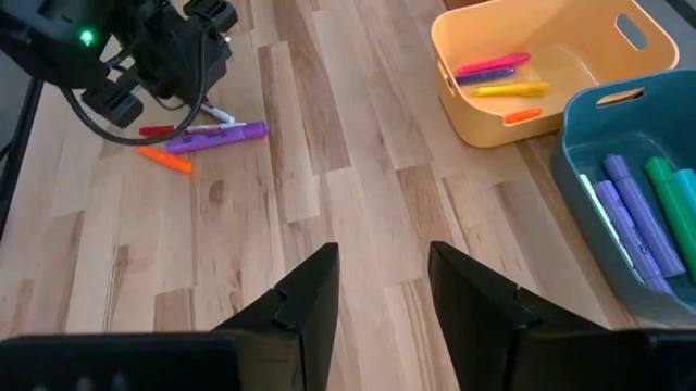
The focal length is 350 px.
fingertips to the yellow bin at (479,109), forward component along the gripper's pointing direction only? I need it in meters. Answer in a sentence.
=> Counting only the direction the gripper points, the yellow bin at (479,109) is ahead of the jaw tips by 0.226 m.
